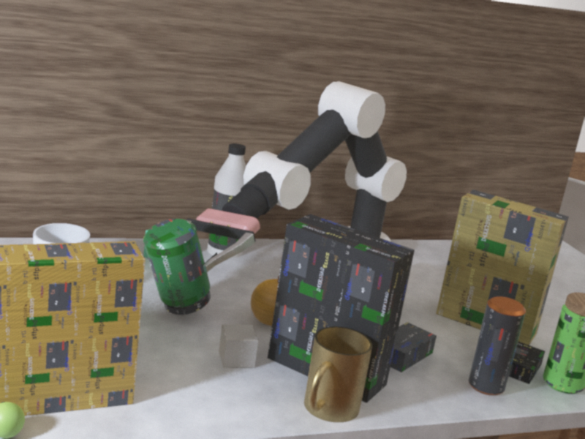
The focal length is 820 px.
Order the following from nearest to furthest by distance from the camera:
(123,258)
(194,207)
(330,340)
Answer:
1. (123,258)
2. (330,340)
3. (194,207)

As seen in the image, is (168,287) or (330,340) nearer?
(330,340)

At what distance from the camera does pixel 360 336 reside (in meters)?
1.067

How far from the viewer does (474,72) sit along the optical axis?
165.7 cm

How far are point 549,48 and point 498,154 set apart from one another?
23.9cm

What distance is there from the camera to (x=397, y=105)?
5.351 feet

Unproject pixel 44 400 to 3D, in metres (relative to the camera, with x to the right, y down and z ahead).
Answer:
(-0.294, 0.214, 0.967)

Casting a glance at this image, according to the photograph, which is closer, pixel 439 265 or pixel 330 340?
pixel 330 340

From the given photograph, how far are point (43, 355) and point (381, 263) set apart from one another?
42.2 cm

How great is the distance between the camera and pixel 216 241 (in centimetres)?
147.2

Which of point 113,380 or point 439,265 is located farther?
point 439,265

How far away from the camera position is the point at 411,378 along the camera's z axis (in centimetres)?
117.1

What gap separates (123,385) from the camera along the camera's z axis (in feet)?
3.287

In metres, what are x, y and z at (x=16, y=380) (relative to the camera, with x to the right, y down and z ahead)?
(-0.319, 0.185, 0.943)

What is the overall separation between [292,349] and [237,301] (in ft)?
0.688

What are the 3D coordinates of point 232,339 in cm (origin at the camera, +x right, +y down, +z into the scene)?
(-8.2, 16.4, 111.5)

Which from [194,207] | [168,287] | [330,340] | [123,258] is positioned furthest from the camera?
[194,207]

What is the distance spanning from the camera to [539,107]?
5.703 ft

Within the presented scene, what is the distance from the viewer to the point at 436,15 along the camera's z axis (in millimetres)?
1584

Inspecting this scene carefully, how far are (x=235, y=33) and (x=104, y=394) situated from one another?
29.07 inches

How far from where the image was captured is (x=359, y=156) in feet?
4.813

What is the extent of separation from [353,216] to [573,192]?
128.9 centimetres

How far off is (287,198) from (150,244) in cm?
29.4
